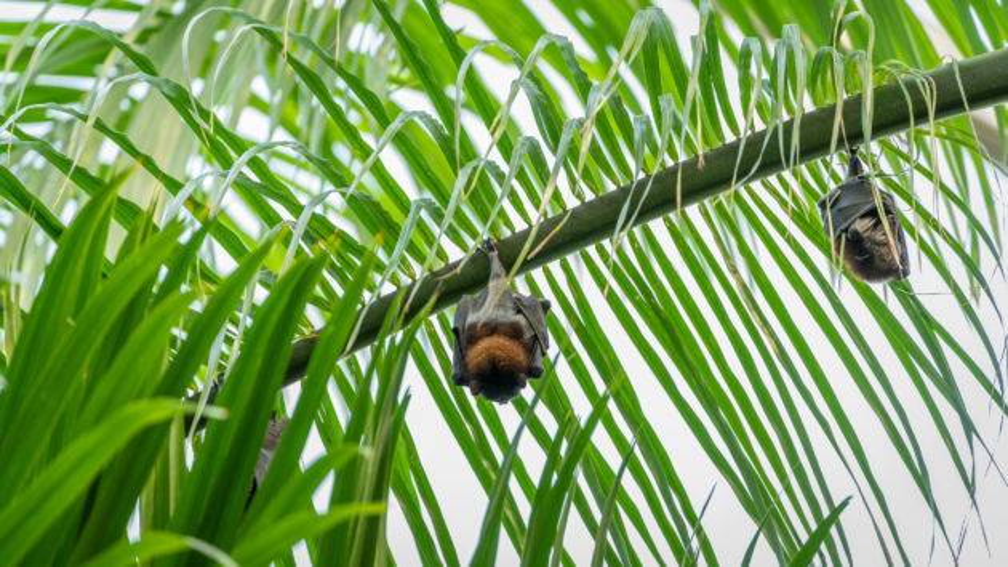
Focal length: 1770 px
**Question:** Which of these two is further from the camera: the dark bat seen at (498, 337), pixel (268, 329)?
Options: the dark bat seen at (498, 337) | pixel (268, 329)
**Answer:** the dark bat seen at (498, 337)

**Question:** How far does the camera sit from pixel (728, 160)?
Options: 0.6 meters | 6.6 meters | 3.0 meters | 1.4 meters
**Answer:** 3.0 meters

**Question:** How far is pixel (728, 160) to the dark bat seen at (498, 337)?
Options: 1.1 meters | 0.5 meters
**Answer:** 0.5 meters

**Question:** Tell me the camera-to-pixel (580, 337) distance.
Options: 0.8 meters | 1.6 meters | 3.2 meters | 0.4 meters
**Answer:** 3.2 meters

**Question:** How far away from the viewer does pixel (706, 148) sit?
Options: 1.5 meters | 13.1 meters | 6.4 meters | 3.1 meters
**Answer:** 3.1 meters

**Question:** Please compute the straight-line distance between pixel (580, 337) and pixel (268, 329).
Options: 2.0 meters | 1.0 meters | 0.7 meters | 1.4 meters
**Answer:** 1.4 meters

